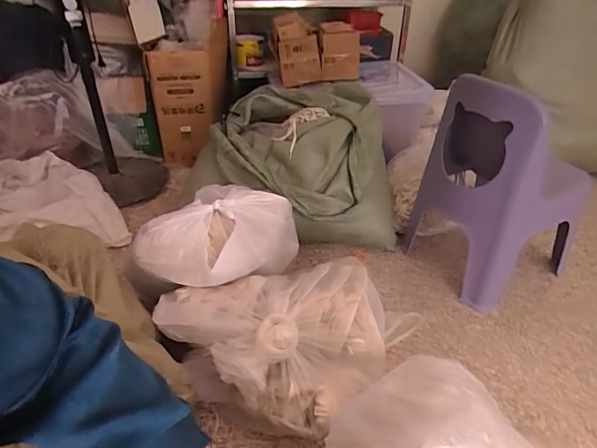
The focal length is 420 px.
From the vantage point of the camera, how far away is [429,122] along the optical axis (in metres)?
1.617

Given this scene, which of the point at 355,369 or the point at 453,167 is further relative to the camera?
the point at 453,167

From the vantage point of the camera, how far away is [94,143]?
179.0 centimetres

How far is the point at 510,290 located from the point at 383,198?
0.458 m

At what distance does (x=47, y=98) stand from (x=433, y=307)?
5.439 ft

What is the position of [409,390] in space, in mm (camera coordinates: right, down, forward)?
(156, 234, 586)

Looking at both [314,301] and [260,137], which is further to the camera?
[260,137]

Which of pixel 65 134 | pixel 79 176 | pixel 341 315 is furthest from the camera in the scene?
pixel 65 134

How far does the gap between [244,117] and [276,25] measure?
0.406 meters

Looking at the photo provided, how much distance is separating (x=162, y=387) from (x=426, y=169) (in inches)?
41.81

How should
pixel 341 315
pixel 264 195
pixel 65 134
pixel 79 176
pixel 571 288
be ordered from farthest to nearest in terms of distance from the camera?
pixel 65 134
pixel 79 176
pixel 571 288
pixel 264 195
pixel 341 315

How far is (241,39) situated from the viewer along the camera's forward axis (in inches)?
68.18

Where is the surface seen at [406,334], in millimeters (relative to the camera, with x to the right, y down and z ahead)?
(264, 270, 1024)

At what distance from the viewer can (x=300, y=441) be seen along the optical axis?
848 millimetres

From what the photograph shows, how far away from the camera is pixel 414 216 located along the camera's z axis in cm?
129.3

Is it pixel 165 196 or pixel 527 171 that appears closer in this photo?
pixel 527 171

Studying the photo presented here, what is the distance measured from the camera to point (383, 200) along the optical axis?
1356 millimetres

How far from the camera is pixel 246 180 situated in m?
1.288

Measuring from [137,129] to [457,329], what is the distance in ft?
4.979

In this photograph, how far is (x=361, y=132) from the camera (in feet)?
4.200

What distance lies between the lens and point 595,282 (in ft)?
3.958

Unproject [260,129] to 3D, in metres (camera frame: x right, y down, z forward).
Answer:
(-0.123, -0.302, 1.340)

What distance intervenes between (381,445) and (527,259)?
3.274 feet
